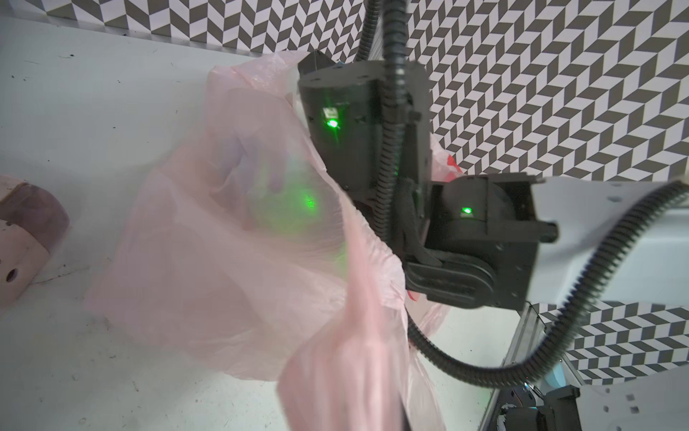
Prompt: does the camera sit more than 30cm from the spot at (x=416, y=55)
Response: yep

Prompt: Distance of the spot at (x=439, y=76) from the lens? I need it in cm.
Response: 57.1cm

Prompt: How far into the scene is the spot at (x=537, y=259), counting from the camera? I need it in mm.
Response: 127mm

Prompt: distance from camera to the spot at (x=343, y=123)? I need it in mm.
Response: 122mm

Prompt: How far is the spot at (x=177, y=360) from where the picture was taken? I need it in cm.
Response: 21.4cm

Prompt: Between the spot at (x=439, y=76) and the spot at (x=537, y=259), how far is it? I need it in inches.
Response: 22.8in

